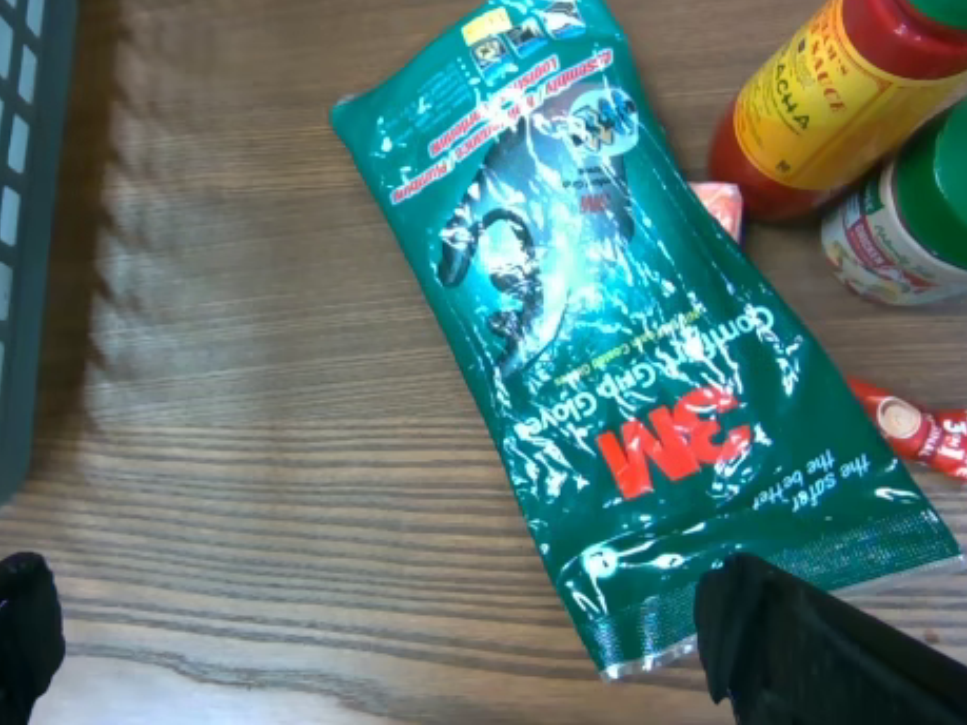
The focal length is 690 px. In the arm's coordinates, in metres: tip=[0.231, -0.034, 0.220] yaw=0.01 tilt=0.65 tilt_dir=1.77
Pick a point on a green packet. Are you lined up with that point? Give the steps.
Green packet: at (694, 452)
Going straight down, the gripper lands at: (455, 506)
Offset right in the image ~ 0.096 m
Offset up in the image ~ 0.024 m
Image right, in the arm's axes = (cos(yaw), sin(yaw)) = (cos(0.01), sin(0.01)) = (1.000, 0.010)
Image up, in the arm's axes = (-sin(yaw), cos(yaw)) = (-0.010, 1.000)
Move = offset right * image right + offset up * image up = 0.096 * (1.000, 0.010) + 0.024 * (-0.010, 1.000) = (0.096, 0.025) m
Target = tip + move = (0.231, -0.034) + (0.096, 0.025) = (0.327, -0.009) m
Length of the move = sqrt(0.096**2 + 0.025**2) = 0.099 m
Lined up (within 0.02 m)? 0.099 >= 0.02, so no
